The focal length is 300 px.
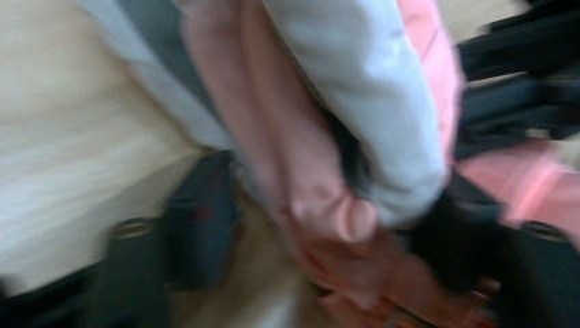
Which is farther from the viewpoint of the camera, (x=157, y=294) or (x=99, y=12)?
(x=99, y=12)

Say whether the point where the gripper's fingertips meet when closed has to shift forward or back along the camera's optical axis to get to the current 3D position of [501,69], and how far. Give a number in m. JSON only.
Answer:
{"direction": "forward", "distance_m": 0.022}

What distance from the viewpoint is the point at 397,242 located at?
0.274ft

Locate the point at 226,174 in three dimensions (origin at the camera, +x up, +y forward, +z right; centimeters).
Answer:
(-0.3, 9.0, -1.9)

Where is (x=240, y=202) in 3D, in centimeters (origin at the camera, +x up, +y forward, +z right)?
(-1.3, 9.8, -1.6)

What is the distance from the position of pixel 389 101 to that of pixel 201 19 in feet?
0.182

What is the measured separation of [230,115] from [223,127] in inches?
0.40

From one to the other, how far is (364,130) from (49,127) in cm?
10.5

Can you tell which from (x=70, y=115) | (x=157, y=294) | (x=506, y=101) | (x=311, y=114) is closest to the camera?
(x=157, y=294)

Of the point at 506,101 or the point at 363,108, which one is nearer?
the point at 363,108

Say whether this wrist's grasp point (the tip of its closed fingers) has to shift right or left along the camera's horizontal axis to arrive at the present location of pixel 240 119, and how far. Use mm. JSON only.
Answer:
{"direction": "left", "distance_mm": 24}

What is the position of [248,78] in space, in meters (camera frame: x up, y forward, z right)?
(0.024, 0.083, -0.012)

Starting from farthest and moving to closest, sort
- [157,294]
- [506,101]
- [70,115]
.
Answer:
1. [506,101]
2. [70,115]
3. [157,294]

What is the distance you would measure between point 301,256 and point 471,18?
0.760ft

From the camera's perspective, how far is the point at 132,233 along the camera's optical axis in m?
0.067

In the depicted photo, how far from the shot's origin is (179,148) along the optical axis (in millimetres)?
107

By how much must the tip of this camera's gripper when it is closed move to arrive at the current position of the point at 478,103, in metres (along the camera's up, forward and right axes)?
(0.033, 0.011, 0.070)

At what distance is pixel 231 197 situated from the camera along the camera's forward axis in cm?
9.3

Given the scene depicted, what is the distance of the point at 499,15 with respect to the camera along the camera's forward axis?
0.239 m

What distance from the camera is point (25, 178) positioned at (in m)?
0.094

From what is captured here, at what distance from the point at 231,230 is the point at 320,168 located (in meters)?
0.034

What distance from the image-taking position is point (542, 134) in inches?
5.09

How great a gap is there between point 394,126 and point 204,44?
0.056 metres

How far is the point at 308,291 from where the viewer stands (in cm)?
9.5

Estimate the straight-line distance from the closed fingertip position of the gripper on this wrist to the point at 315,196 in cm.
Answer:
3.4

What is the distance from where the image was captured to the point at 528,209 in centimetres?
8.7

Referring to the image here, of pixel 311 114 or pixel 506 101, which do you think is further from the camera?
pixel 506 101
